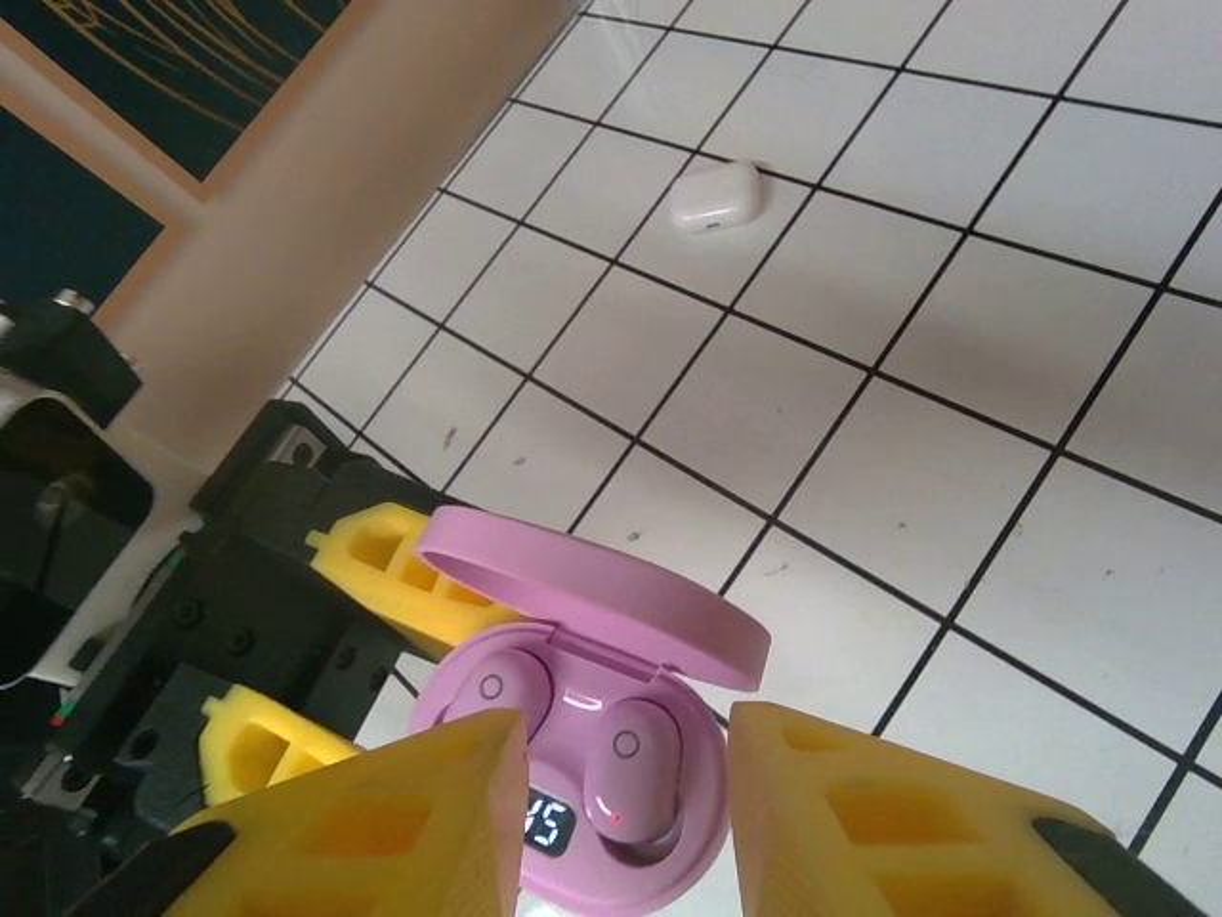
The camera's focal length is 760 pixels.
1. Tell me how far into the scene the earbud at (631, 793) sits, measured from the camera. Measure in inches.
4.4in
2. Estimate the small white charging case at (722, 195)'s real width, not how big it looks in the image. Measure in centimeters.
5.9cm
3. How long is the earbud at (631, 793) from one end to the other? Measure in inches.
0.8in
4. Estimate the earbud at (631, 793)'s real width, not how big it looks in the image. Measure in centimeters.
1.4cm
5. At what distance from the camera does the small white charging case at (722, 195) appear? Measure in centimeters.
48.2cm
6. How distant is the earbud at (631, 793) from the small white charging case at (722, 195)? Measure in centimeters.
43.8cm
